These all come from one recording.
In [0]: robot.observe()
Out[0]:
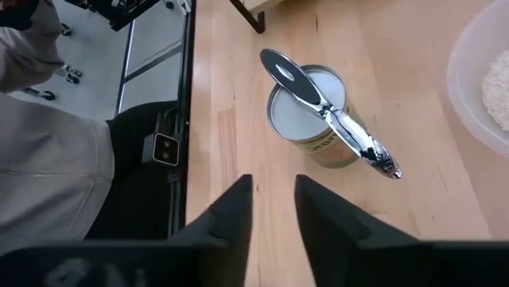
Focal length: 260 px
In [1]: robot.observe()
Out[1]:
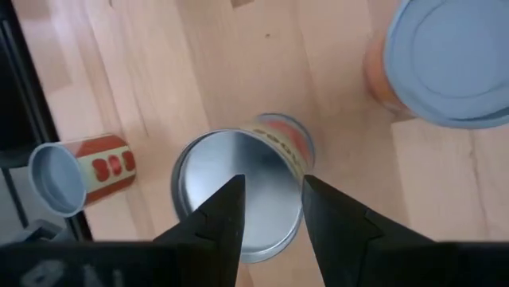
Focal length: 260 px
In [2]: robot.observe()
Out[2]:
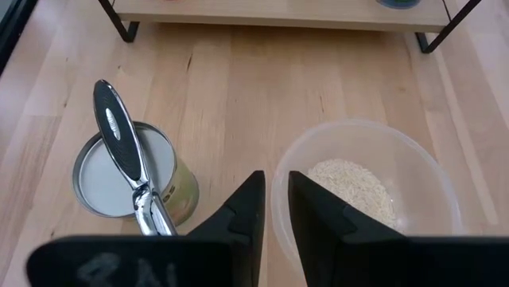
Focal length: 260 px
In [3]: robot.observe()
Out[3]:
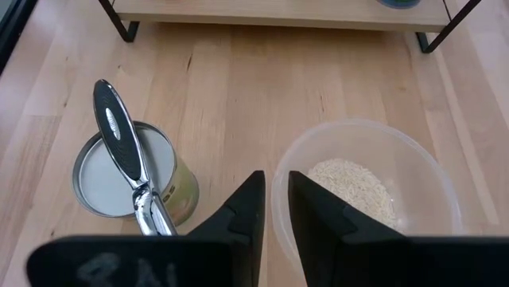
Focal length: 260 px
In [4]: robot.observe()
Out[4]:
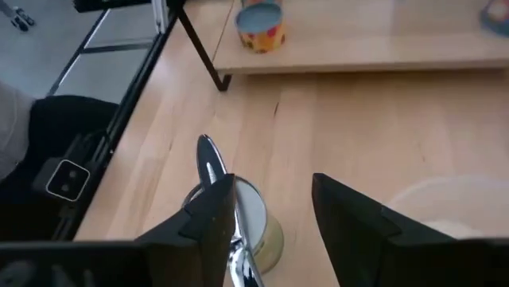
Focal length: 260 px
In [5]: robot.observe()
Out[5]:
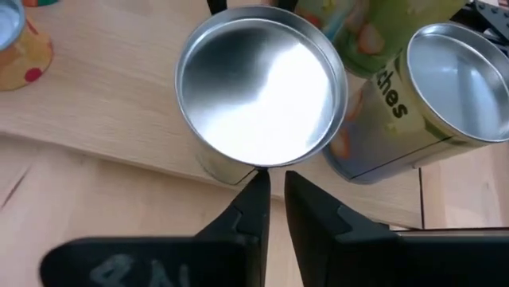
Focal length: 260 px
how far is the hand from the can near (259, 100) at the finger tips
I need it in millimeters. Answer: 37 millimeters
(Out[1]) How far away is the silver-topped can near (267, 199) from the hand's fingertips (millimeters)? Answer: 13 millimeters
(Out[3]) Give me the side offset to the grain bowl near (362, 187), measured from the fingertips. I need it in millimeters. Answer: right: 95 millimeters
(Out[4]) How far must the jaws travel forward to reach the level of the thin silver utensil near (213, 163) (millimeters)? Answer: 81 millimeters
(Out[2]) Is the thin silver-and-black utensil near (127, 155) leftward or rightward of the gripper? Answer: left
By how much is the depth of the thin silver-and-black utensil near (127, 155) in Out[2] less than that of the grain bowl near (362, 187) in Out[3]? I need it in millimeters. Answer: 94 millimeters
